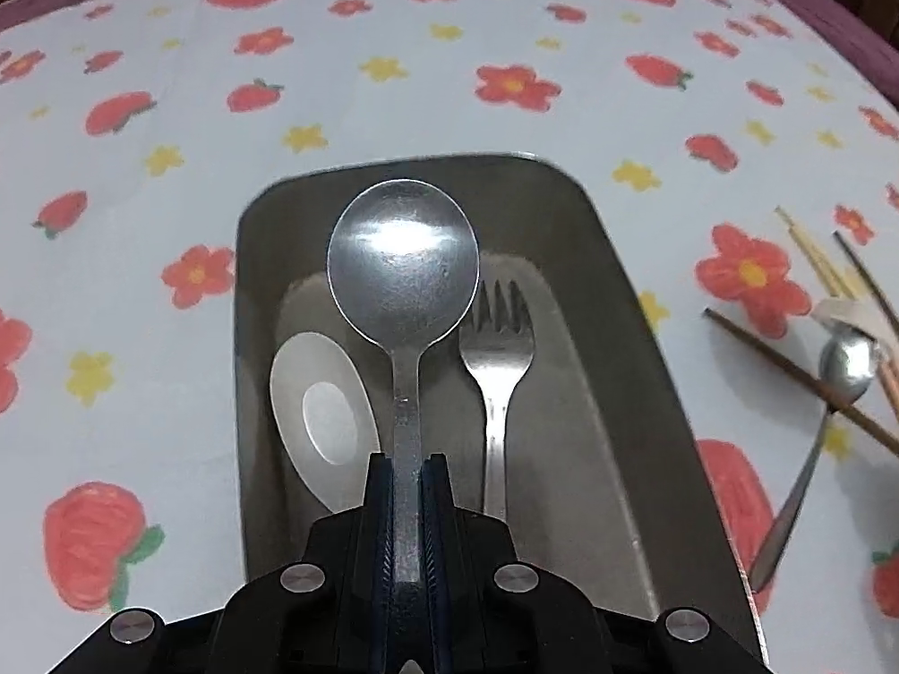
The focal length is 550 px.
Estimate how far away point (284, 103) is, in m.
0.304
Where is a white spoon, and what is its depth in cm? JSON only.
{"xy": [317, 389], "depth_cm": 17.7}
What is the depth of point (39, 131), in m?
0.307
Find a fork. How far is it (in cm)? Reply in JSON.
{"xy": [496, 333], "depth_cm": 19.6}
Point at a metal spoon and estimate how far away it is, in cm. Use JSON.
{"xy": [849, 361], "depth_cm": 19.1}
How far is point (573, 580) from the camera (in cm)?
16.3
